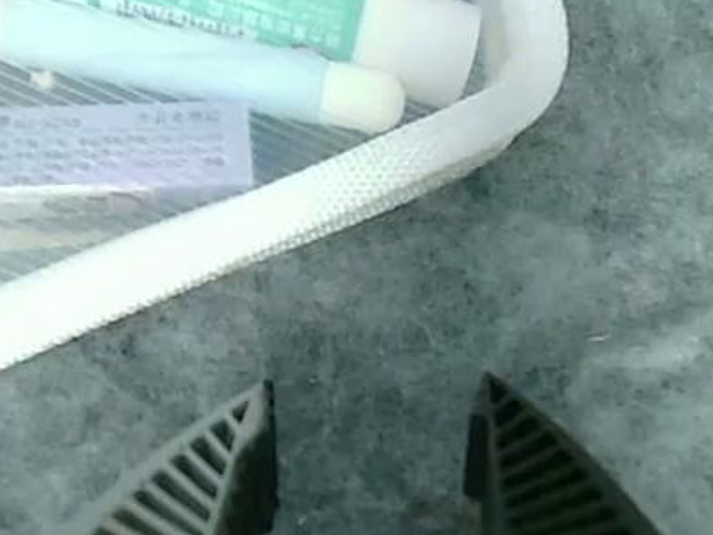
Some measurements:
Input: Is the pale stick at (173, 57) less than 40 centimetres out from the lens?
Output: yes
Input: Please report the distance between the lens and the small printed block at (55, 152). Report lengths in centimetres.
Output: 15.6 centimetres
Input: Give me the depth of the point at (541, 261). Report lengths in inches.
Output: 6.5 inches
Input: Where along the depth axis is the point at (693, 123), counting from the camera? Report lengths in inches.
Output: 6.7 inches
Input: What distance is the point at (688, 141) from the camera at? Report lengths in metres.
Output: 0.169 metres
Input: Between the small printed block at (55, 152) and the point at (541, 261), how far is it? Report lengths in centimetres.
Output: 9.5 centimetres
